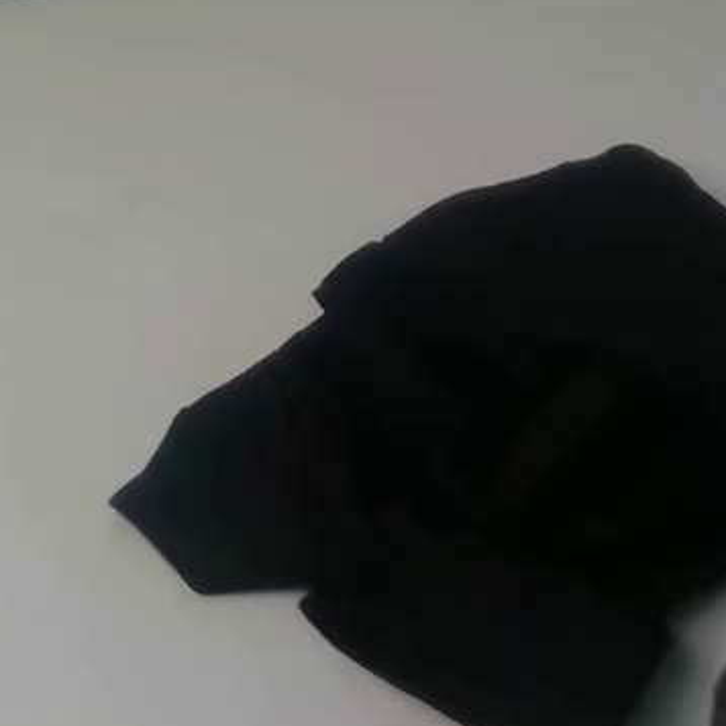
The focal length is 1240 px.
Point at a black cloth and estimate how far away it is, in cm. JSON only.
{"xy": [594, 392], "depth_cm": 38.1}
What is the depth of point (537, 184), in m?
0.506
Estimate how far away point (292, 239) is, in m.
0.548
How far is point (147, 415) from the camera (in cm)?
48.7
